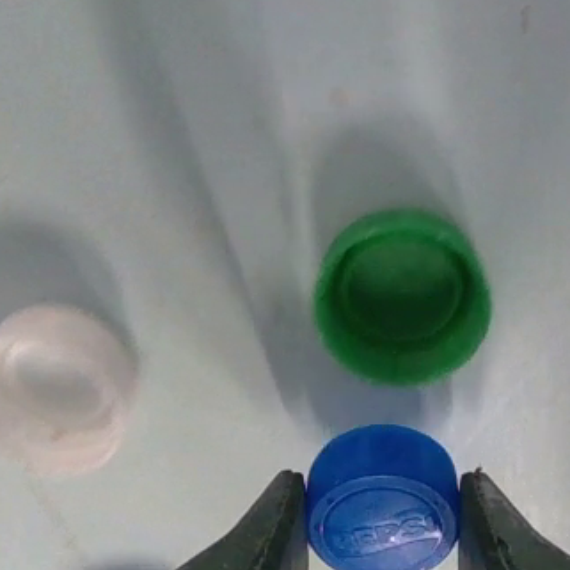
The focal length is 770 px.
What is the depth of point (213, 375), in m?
0.153
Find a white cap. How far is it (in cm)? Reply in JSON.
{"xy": [45, 379], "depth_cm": 14.9}
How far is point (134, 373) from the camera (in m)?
0.150
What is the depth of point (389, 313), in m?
0.139
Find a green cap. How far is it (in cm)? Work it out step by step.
Pixel: (400, 290)
Edges: (315, 297), (489, 297)
Size in pixels = 489 - 315 = 174 px
Physical size ≈ 3.0 cm
Distance = focal length × physical size / size in pixels = 770 × 3.0 / 174 = 13.3 cm
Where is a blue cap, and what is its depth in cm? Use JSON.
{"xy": [384, 483], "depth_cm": 13.3}
